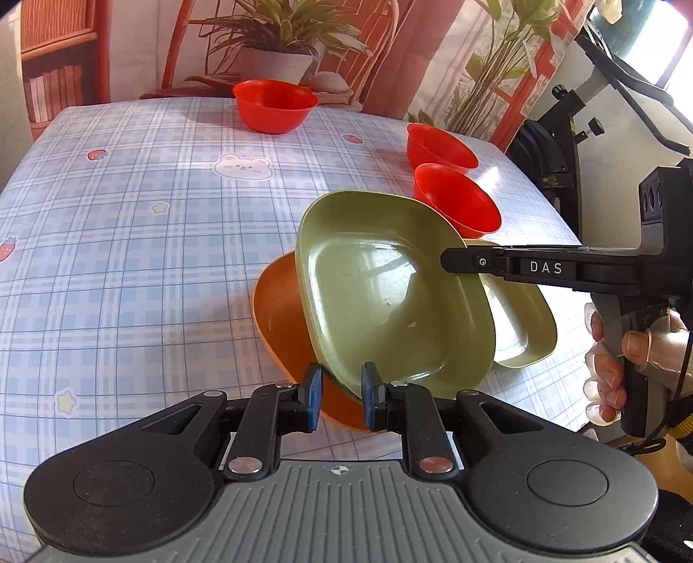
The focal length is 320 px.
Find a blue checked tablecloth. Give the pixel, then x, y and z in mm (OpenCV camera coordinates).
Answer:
[129,259], at (-174, -27, 227)

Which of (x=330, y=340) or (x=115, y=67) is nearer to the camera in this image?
(x=330, y=340)

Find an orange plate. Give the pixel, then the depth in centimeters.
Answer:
(277, 312), 21.3 centimeters

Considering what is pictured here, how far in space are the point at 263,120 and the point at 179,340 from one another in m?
0.292

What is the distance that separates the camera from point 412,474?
0.057 m

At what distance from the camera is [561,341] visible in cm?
33.4

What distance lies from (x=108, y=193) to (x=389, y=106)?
62.6 centimetres

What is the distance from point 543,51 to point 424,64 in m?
0.375

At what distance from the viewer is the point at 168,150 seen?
316 mm

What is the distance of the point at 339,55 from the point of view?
512mm

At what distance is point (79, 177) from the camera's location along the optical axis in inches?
10.02

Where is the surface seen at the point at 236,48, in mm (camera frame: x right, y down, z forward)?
(-186, -438, 436)

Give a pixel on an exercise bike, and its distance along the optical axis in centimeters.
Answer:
[558,143], 75.1 centimeters

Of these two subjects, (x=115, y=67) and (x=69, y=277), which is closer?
(x=69, y=277)

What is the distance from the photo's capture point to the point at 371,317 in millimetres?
192

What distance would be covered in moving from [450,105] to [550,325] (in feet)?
2.065

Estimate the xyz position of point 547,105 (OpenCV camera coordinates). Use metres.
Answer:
(0.706, -0.638, 0.795)

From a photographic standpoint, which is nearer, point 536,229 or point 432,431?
point 432,431

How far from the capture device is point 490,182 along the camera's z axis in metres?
0.510

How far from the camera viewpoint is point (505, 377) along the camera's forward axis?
277 millimetres
